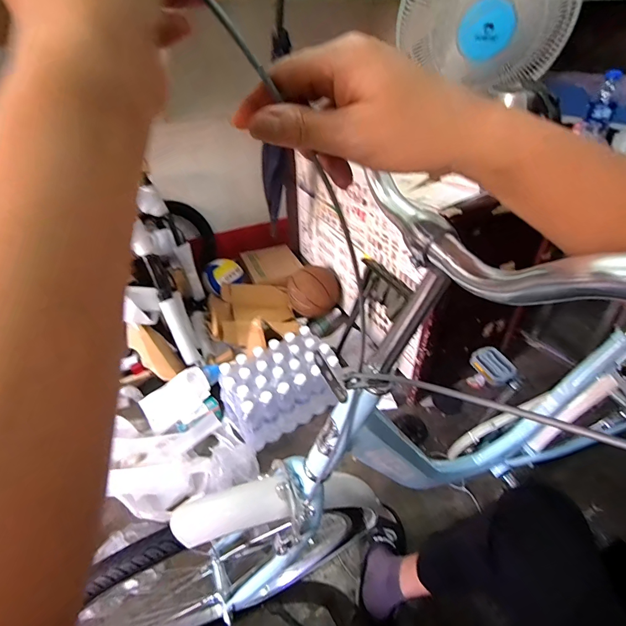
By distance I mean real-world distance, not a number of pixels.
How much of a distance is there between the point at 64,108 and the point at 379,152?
0.506 feet

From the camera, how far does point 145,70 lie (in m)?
0.158

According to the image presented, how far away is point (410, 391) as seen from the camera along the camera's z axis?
1.329 meters

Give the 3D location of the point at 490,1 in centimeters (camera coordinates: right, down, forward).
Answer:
(40.9, -71.8, 85.2)

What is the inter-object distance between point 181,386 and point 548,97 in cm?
130.8

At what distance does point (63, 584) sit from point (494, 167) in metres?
0.287

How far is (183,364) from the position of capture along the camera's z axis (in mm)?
1441

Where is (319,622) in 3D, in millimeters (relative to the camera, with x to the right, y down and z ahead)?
(16, 706, 842)

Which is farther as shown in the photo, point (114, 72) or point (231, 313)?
point (231, 313)

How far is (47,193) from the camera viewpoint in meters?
0.124

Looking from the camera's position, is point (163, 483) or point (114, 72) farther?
point (163, 483)

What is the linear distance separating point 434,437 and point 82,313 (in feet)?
4.190

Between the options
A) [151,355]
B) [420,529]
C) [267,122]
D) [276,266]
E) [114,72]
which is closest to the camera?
[114,72]

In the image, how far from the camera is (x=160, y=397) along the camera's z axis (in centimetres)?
128.9

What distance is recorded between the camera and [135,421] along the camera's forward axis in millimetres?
1251

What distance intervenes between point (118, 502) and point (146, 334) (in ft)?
1.792

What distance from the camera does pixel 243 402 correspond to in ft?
3.609

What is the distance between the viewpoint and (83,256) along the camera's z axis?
134 millimetres

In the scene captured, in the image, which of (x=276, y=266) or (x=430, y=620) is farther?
(x=276, y=266)

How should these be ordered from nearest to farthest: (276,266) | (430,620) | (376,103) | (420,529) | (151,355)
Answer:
(376,103)
(430,620)
(420,529)
(151,355)
(276,266)

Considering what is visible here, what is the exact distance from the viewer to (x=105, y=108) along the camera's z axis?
0.136m

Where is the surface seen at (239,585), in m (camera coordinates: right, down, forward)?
(-0.131, 0.488, 0.661)

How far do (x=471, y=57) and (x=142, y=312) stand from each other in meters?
1.282
